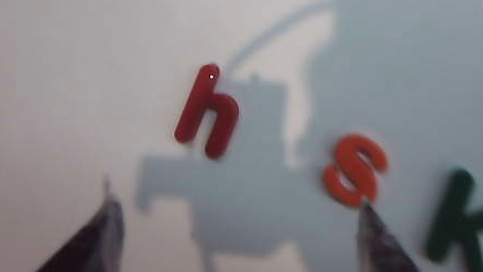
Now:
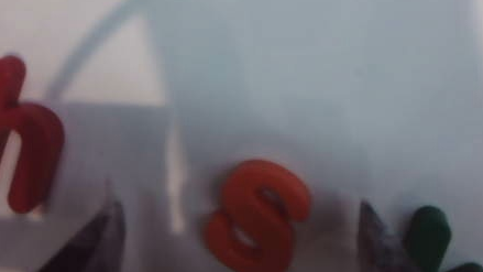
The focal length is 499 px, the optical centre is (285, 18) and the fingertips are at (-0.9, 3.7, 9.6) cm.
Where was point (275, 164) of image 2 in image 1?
[368, 137]
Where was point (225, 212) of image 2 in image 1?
[336, 165]
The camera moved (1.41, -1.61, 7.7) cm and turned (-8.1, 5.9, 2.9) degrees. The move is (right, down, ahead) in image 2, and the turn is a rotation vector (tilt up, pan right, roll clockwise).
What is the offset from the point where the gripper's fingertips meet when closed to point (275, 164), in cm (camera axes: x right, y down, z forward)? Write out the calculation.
Same point in image 1: (368, 137)
Lens distortion: small
With the camera's turn undone = (368, 137) rotated by (8.1, -5.9, -2.9) degrees = (319, 61)
Disparity in y = 61 - 164 = -103 px
Pixels from centre = 61 - 18 = 43 px
Depth = (focal length · move down - pixels from centre · move ahead) / disparity = (499 · (-1.61) - 43 · 7.7) / (-103) = (-803.39 - 331.1) / (-103) = -1134.49 / (-103) = 11.0 cm
Right of the camera = (x - centre x) · depth / focal length = (275 - 285) · 11.0 / 499 = -0.2 cm
Down from the camera = (y - centre y) · depth / focal length = (164 - 18) · 11.0 / 499 = 3.2 cm
From the fingertips = (right, down, depth) - fingertips = (-0.2, 3.2, 11.0) - (-0.9, 3.7, 9.6) = (0.7, -0.5, 1.4) cm
Between the fingers? maybe
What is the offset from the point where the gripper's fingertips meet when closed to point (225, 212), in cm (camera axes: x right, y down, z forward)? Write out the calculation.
Same point in image 1: (336, 165)
Lens distortion: small
With the camera's turn undone = (336, 165) rotated by (8.1, -5.9, -2.9) degrees = (289, 89)
Disparity in y = 89 - 212 = -123 px
Pixels from centre = 89 - 18 = 71 px
Depth = (focal length · move down - pixels from centre · move ahead) / disparity = (499 · (-1.61) - 71 · 7.7) / (-123) = (-803.39 - 546.7) / (-123) = -1350.09 / (-123) = 11.0 cm
Right of the camera = (x - centre x) · depth / focal length = (225 - 285) · 11.0 / 499 = -1.3 cm
Down from the camera = (y - centre y) · depth / focal length = (212 - 18) · 11.0 / 499 = 4.3 cm
From the fingertips = (right, down, depth) - fingertips = (-1.3, 4.3, 11.0) - (-0.9, 3.7, 9.6) = (-0.4, 0.6, 1.4) cm
Between the fingers? maybe
